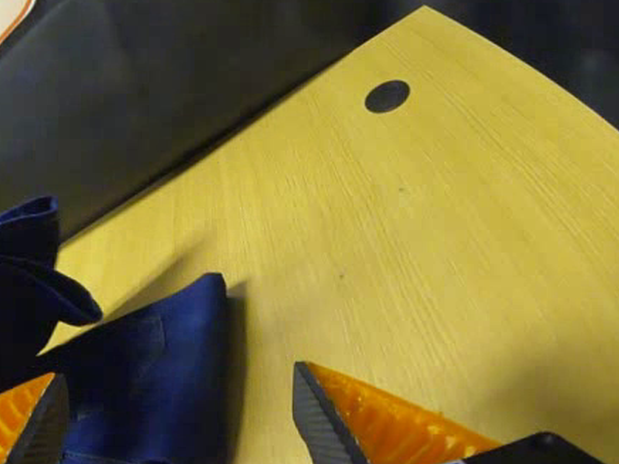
1. Determine whether the spot at column 497, row 295 is positioned at a distance of less than 40 centimetres from the camera.
Yes.
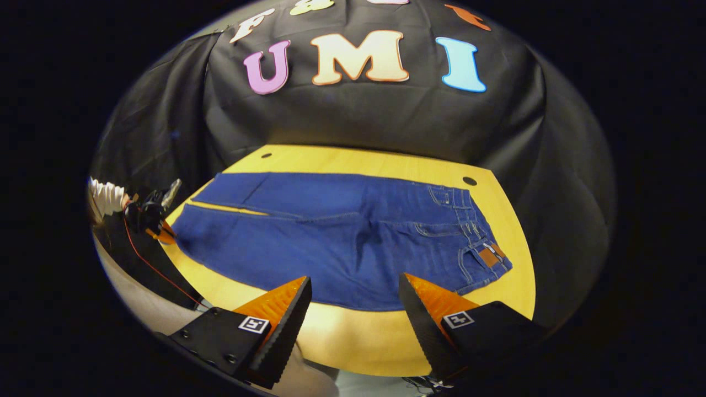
2. Determine whether the spot at column 222, row 167 is positioned at a distance of less than 60 centimetres from the camera.
No.
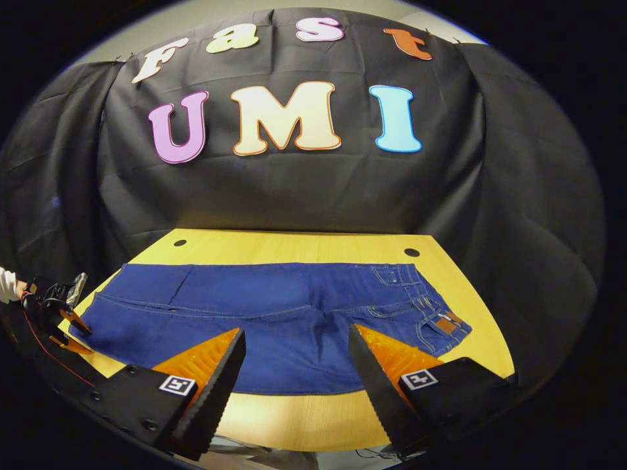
3. Determine whether the spot at column 167, row 189 is positioned at a distance of less than 30 centimetres from the camera.
No.
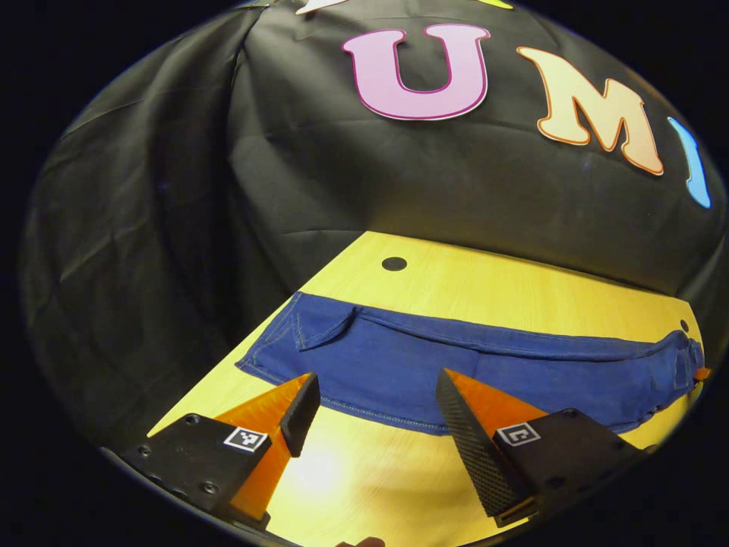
4. Determine whether the spot at column 481, row 416 is positioned at a distance of less than 4.6 centimetres from the camera.
No.
